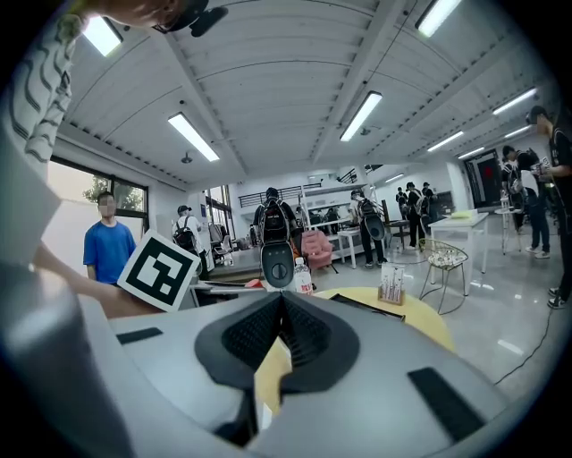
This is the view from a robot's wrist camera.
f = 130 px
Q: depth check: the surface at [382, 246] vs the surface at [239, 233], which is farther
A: the surface at [239, 233]
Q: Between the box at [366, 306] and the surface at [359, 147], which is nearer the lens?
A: the box at [366, 306]
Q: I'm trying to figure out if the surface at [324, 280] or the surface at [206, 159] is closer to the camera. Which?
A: the surface at [324, 280]
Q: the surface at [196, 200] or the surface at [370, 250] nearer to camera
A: the surface at [370, 250]
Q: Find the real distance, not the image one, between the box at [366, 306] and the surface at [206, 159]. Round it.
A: about 3.5 meters
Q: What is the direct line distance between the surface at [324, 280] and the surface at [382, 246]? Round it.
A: about 1.2 meters
